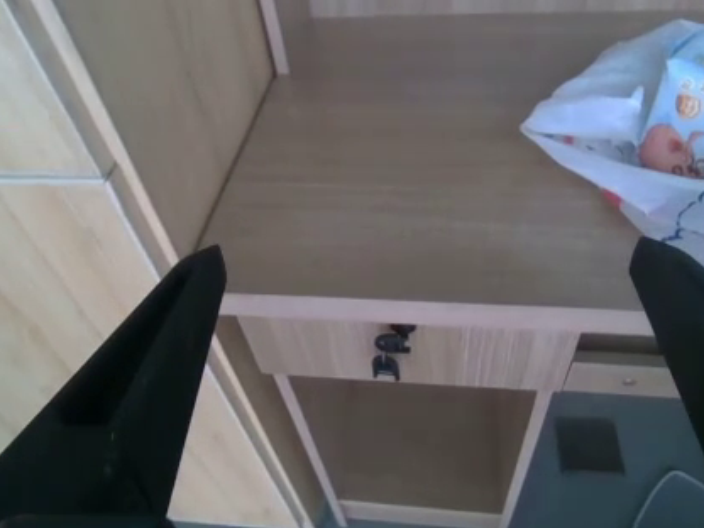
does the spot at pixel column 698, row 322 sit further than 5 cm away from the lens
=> yes
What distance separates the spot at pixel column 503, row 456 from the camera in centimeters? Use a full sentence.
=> The spot at pixel column 503, row 456 lies at roughly 79.5 cm from the camera.
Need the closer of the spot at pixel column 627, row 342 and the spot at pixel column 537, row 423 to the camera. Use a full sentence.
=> Measured from the camera, the closer of the spot at pixel column 627, row 342 and the spot at pixel column 537, row 423 is the spot at pixel column 627, row 342.
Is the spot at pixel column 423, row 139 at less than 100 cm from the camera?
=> yes
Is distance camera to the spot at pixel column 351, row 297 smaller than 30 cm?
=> no
